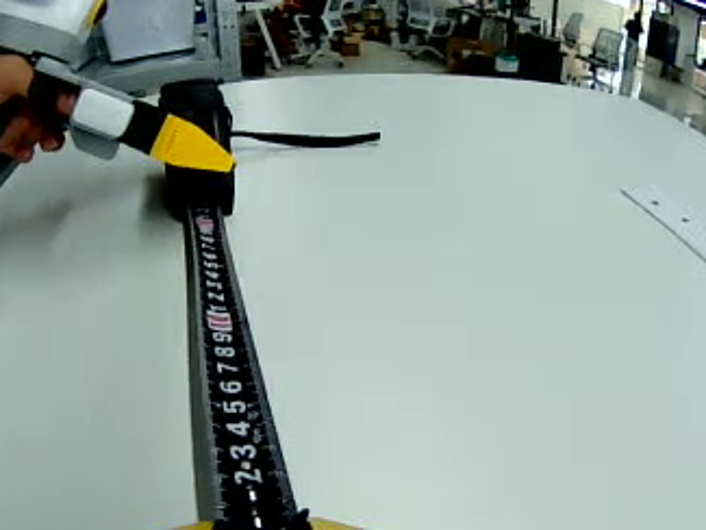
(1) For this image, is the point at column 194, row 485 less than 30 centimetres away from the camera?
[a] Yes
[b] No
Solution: a
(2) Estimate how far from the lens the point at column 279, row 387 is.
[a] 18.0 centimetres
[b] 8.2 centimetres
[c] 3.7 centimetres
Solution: a
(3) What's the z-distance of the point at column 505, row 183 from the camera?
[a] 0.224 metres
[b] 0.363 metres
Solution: b
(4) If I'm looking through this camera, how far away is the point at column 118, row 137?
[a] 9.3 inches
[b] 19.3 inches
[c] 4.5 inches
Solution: a
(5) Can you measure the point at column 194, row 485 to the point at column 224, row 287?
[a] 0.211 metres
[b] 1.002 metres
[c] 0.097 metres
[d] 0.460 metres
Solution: c
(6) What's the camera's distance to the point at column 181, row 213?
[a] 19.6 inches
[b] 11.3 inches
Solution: b
